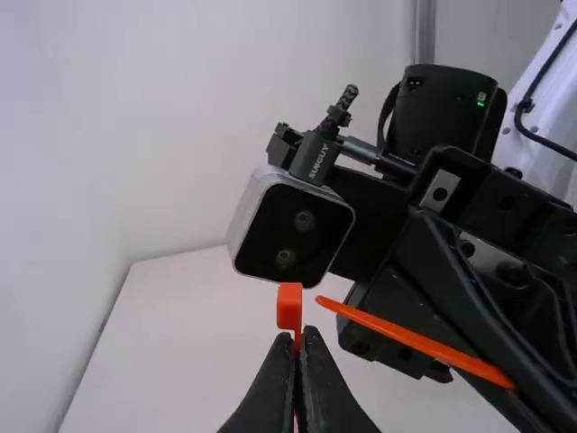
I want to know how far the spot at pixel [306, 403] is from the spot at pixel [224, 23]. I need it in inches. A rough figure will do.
33
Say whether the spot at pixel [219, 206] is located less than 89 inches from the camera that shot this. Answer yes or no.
Yes.
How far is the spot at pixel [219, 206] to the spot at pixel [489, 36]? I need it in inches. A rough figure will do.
31
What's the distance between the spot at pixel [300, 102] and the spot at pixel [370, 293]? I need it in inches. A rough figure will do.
30
